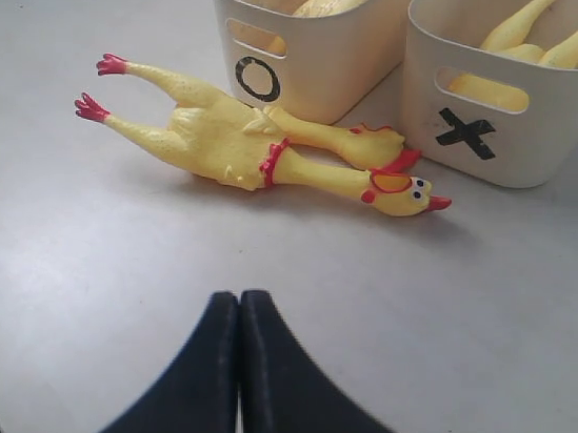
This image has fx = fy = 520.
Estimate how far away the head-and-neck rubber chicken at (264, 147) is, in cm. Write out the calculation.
Physical span ~ 7.2 cm
Edges: (245, 190), (276, 122)
Apparent span = sqrt((276 - 245)**2 + (190 - 122)**2) = 75 px
Depth = focal length * physical span / apparent span = 520 * 7.2 / 75 = 49.9 cm
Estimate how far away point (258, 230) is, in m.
0.494
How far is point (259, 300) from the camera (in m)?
0.111
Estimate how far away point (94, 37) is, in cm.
77.7
